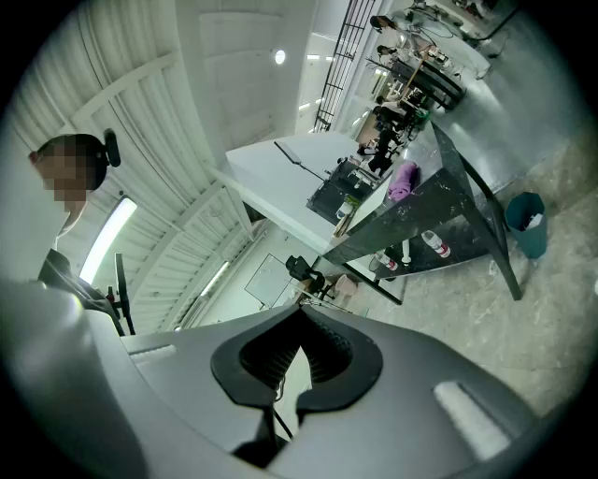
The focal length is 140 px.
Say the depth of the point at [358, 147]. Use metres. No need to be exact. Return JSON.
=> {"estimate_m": 3.7}
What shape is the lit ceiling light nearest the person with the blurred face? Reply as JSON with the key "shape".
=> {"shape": "long thin bar"}
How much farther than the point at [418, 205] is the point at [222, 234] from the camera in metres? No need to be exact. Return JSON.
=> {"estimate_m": 3.0}
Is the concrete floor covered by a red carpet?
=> No, it is bare.
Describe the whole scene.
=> This is a tilted, wide-angle view of a workshop-like room with a pale ribbed ceiling and a smooth concrete floor. A dark table holds assorted items, with bottles on its lower shelf and a bin beside it. A person with a blurred face is at the left, more people are in the background, and the dark jaws of a gripper are at the bottom.
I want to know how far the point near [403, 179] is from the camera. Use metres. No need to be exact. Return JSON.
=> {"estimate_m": 0.3}
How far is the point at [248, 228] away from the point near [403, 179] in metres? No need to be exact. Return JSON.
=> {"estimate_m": 3.9}
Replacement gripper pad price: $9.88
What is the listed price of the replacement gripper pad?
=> The replacement gripper pad is listed at $9.88.
